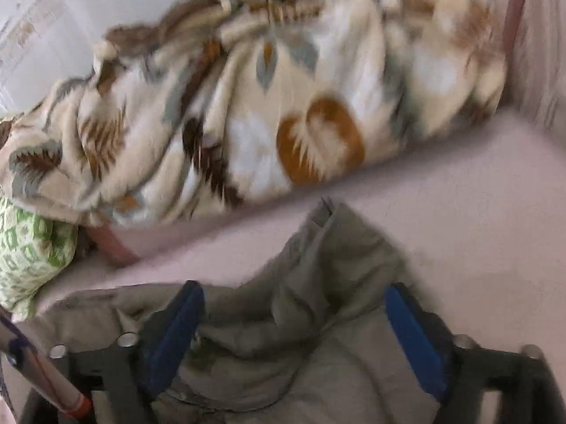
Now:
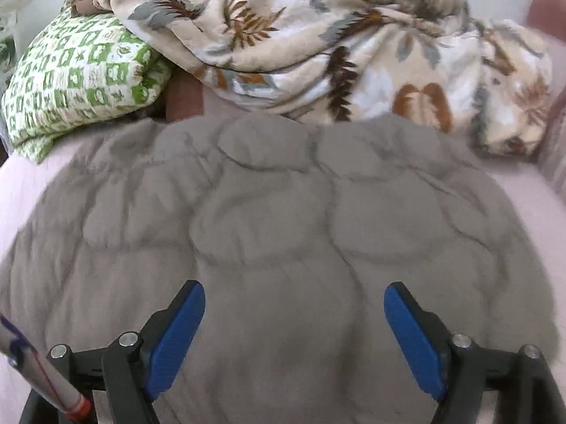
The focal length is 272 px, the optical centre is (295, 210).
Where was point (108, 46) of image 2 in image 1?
[13, 230]
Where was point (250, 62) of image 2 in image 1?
[116, 188]
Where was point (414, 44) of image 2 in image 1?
[277, 53]
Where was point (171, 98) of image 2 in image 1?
[92, 234]
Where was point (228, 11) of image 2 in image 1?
[79, 139]
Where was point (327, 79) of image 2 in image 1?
[192, 166]
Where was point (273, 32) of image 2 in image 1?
[127, 135]
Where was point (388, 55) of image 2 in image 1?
[249, 90]
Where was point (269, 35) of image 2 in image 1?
[125, 140]
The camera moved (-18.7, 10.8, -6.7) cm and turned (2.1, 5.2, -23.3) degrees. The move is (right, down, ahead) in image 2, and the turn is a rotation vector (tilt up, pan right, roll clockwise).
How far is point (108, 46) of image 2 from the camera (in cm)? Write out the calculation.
In image 1: (13, 230)
Lens distortion: too large to triangulate
Depth by eye ≈ 29.8 cm
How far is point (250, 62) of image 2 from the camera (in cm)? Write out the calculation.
In image 1: (116, 188)
Lens distortion: too large to triangulate
Depth by eye ≈ 38.0 cm
